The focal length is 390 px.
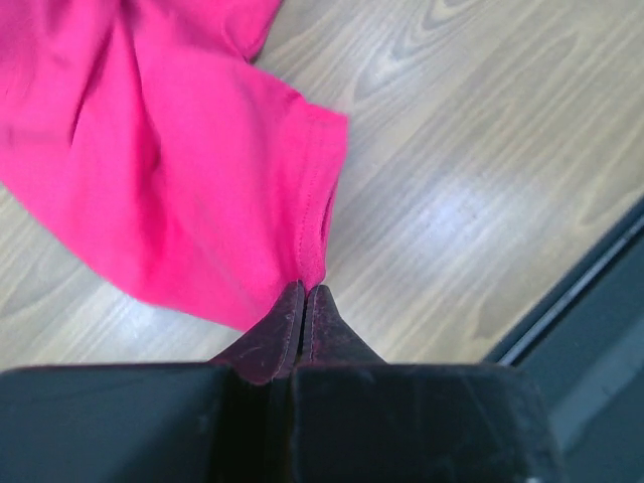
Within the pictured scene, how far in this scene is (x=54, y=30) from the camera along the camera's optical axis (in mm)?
228

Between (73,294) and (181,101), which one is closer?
(181,101)

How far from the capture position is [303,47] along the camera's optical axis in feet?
0.819

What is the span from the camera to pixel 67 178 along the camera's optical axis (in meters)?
0.234

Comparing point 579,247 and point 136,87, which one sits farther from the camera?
point 579,247

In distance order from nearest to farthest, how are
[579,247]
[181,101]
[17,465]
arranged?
[17,465]
[181,101]
[579,247]

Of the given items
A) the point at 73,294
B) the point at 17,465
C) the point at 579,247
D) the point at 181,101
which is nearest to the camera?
the point at 17,465

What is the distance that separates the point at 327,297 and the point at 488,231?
0.178 meters

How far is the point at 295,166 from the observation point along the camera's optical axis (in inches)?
9.17

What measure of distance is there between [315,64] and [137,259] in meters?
0.164

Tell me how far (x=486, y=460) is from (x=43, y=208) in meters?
0.280

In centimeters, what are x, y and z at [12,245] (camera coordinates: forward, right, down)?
(24.4, -19.6, -0.1)

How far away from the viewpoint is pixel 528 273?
0.878 ft

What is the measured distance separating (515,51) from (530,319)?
0.180 m

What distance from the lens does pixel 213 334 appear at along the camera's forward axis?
10.08 inches

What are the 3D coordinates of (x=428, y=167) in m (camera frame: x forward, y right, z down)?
(0.259, 0.068, -0.053)

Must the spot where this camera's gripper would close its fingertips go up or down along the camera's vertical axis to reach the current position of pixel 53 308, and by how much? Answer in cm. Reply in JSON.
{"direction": "down", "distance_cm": 2.3}

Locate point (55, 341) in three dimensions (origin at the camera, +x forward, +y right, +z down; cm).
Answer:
(24.9, -17.2, 6.0)

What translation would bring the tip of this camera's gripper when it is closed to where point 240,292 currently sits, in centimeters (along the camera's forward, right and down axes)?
(8.6, -4.4, 1.1)

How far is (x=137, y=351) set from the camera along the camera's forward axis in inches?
9.96

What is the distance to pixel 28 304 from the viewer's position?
247 mm

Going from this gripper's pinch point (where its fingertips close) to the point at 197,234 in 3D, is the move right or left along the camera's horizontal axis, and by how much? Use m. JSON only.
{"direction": "left", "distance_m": 0.071}

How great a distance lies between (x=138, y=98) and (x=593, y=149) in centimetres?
29.6

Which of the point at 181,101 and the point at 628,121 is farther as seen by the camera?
the point at 628,121

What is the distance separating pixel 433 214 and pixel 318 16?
0.483 feet

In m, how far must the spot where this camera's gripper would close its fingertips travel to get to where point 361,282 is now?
0.115

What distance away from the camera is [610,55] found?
26.3 centimetres
